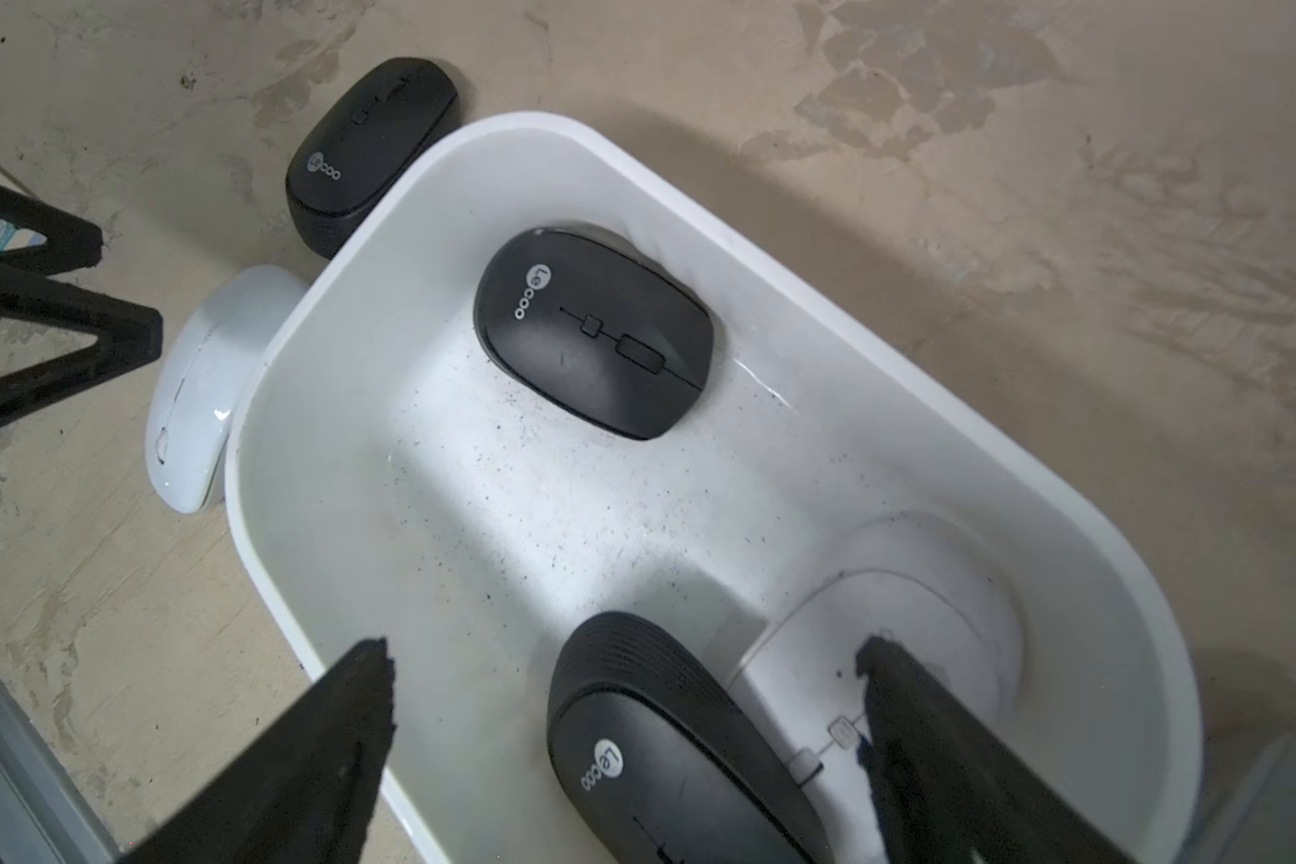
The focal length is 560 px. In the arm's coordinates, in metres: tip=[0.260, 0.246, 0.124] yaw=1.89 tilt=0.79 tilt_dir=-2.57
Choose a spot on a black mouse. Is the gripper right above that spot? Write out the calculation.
Black mouse: pixel (393, 116)
Spot straight below the gripper: (702, 608)
Gap right in the image ≈ -0.132 m
Gap up in the image ≈ 0.193 m
Image right, in the arm's axes = (cos(yaw), sin(yaw)) = (cos(1.89), sin(1.89)) = (-0.314, 0.949)
Image up, in the arm's axes = (-sin(yaw), cos(yaw)) = (-0.949, -0.314)
Move = gap right × image right + gap up × image up = -0.132 × (-0.314, 0.949) + 0.193 × (-0.949, -0.314) = (-0.142, -0.186) m
New position = tip + move = (0.260, 0.246) + (-0.142, -0.186) = (0.118, 0.060) m
Distance to move = √((-0.142)² + (-0.186)²) = 0.234 m
Lined up (within 0.02 m)? 0.234 ≥ 0.02, so no
